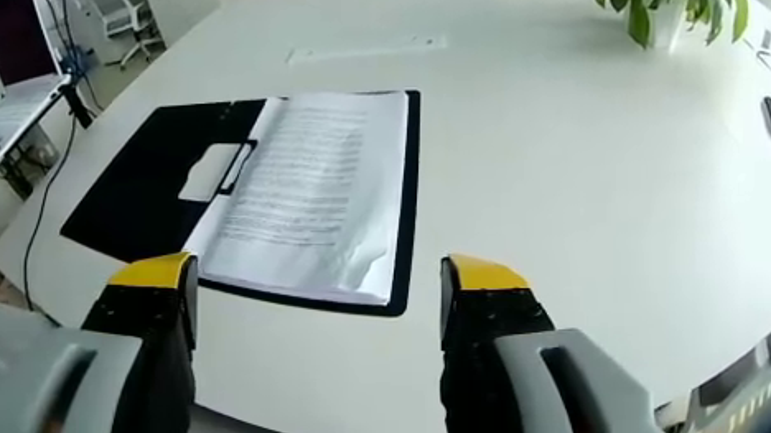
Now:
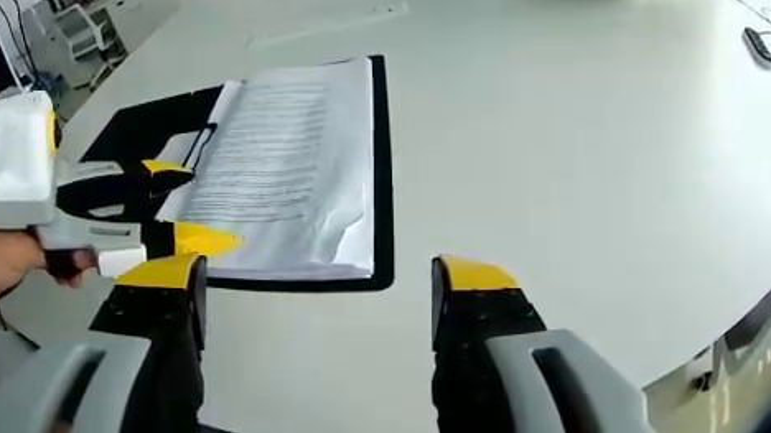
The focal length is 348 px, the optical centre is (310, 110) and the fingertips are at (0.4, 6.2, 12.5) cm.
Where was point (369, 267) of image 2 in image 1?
[387, 296]
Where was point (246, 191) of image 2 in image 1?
[283, 214]
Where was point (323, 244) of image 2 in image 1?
[350, 273]
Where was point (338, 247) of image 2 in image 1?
[363, 278]
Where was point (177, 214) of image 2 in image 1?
[216, 227]
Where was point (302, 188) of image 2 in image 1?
[335, 218]
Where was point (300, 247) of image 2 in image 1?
[330, 273]
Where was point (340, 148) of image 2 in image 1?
[372, 184]
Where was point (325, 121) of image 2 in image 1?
[360, 153]
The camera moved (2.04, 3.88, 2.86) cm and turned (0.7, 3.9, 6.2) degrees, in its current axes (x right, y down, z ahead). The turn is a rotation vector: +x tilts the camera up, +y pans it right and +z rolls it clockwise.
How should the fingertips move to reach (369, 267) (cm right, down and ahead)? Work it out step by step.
Match in image 1: (387, 296)
Lens distortion: too large to triangulate
Estimated depth: about 22.2 cm
Right of the camera: about 4.1 cm
Down from the camera: about 10.9 cm
Offset = (right, down, depth) - fingertips = (4.1, 10.9, 22.2) - (0.4, 6.2, 12.5) = (3.7, 4.7, 9.7) cm
Is that point where the fingertips would close? no
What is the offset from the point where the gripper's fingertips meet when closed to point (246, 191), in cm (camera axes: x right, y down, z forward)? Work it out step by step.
Match in image 1: (283, 214)
Lens distortion: small
With the camera's turn undone = (283, 214) rotated by (-0.7, -3.9, -6.2) degrees = (271, 223)
Parallax in y = 223 - 191 = 32 px
Pixels from centre = 223 - 110 = 113 px
Depth = (focal length * move down - pixels from centre * move ahead) / parallax = (348 * 3.88 - 113 * 2.86) / 32 = (1350.24 - 323.18) / 32 = 1027.06 / 32 = 32.1 cm
Right of the camera: about -6.1 cm
Down from the camera: about 7.7 cm
Offset = (right, down, depth) - fingertips = (-6.1, 7.7, 32.1) - (0.4, 6.2, 12.5) = (-6.5, 1.5, 19.6) cm
Is that point where the fingertips would close? no
